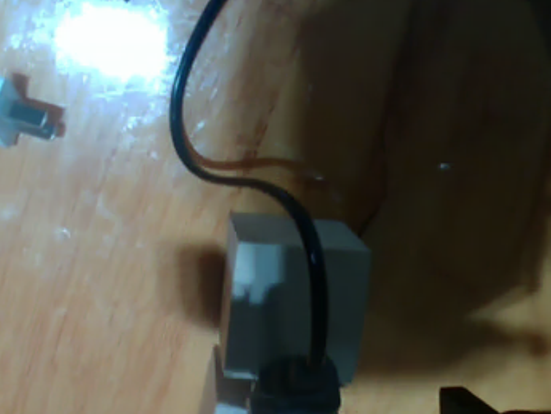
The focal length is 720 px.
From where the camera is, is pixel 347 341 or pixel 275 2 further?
pixel 275 2

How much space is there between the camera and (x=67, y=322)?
297 millimetres

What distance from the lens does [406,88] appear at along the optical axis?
0.965 ft

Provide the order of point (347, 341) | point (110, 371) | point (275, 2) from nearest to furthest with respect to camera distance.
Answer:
point (347, 341) < point (275, 2) < point (110, 371)

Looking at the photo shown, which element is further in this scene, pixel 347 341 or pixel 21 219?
pixel 21 219

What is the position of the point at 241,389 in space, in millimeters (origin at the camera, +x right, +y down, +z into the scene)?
(-12, 68, 265)

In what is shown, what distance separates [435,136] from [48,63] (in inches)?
6.13

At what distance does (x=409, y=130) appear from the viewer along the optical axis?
0.977 ft

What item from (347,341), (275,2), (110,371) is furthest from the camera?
(110,371)

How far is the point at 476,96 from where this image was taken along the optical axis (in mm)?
298

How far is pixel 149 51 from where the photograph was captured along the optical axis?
11.02 inches

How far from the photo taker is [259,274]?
252mm

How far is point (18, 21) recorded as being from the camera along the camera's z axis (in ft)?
0.894

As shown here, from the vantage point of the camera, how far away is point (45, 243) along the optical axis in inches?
11.41

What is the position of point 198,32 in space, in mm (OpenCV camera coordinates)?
(-29, -66, 277)

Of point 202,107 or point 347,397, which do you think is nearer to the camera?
point 202,107

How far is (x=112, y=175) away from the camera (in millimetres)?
288

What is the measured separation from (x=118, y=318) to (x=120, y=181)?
5.9cm

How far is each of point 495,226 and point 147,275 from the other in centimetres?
14.8

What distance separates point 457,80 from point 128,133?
0.435 feet

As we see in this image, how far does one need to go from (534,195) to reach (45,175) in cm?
20.1

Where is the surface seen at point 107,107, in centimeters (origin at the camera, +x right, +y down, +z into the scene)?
(-6.6, -3.9, 28.2)

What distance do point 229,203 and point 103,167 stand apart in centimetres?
5.3
